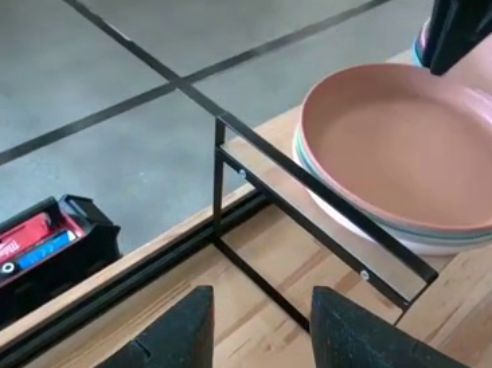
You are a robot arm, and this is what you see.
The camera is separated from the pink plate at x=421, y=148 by 362 mm.
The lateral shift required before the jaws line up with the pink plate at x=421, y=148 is 150 mm to the right.
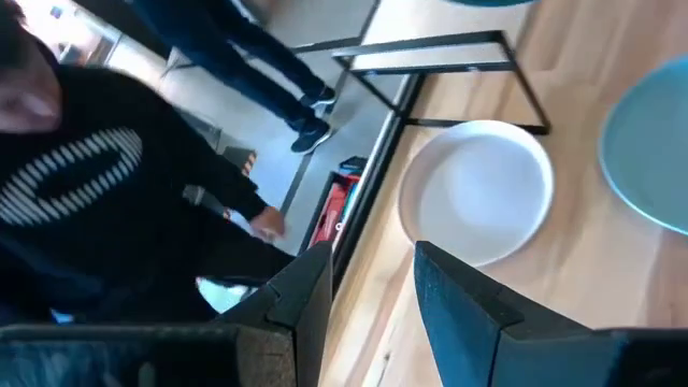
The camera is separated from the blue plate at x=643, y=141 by 333 mm.
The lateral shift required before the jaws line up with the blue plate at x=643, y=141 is 276 mm to the right.
